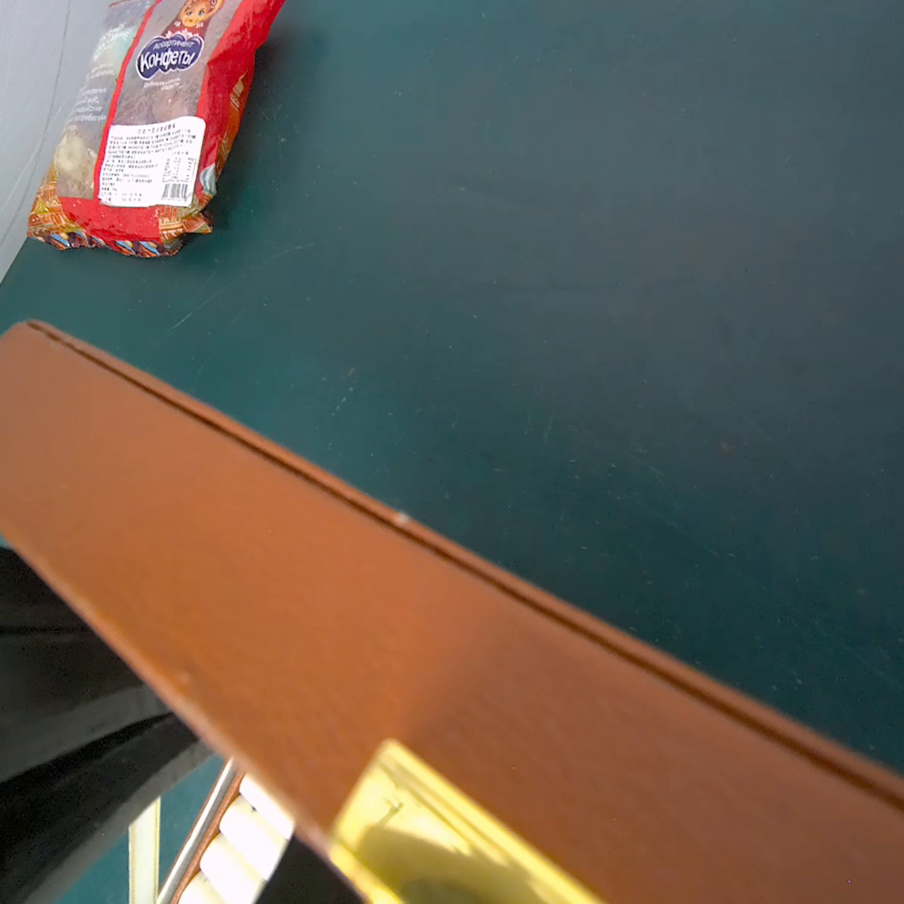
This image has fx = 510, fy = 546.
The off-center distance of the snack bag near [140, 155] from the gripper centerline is 19.5 cm to the left.
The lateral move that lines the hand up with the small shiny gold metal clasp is 0.4 cm to the right.
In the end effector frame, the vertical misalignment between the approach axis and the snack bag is 9.7 cm up.
